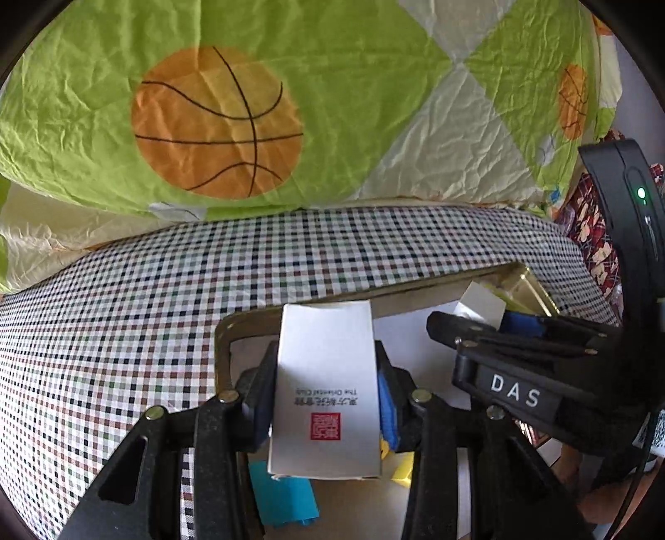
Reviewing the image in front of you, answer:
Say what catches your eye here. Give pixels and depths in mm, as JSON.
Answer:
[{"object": "crinkled green quilt", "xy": [333, 83], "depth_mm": 170}, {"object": "tall white carton", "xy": [326, 374], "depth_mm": 93}]

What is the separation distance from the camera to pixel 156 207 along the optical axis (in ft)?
0.738

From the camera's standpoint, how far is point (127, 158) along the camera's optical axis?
0.525ft

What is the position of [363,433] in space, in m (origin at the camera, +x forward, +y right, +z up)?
(0.078, 0.013, -0.053)

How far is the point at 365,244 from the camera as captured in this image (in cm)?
27.4

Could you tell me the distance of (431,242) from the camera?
0.282m

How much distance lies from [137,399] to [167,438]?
151mm

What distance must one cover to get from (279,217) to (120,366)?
24.3 cm

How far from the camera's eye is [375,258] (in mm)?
260

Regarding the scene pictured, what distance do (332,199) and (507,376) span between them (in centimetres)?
25.6

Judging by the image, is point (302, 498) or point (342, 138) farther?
point (342, 138)

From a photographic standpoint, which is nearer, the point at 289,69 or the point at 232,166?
the point at 289,69

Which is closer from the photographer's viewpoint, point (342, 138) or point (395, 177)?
point (342, 138)

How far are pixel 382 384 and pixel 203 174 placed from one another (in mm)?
226

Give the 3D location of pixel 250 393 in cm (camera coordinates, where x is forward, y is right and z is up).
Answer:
(7.6, -2.5, -3.6)

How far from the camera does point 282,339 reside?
103 millimetres

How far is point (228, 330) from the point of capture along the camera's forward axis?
0.498 ft

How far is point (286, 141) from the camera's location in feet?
0.669
